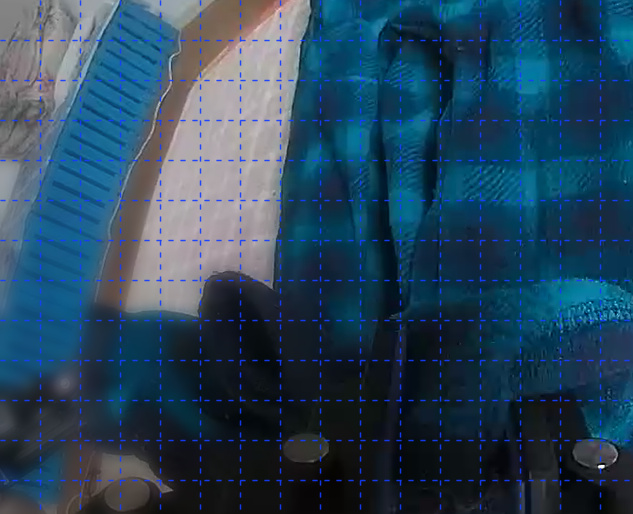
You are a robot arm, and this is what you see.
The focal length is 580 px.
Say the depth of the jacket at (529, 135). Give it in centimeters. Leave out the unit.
21.3
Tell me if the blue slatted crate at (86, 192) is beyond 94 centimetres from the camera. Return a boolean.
True
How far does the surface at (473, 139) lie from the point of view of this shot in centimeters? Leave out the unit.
22.6
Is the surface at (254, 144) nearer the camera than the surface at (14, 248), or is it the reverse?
surface at (254, 144)
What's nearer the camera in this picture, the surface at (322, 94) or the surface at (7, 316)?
surface at (322, 94)
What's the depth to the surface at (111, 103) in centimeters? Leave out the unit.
186.3
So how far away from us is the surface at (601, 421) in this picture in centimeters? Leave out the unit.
10.8
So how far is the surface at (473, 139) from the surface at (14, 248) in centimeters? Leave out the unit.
180.5
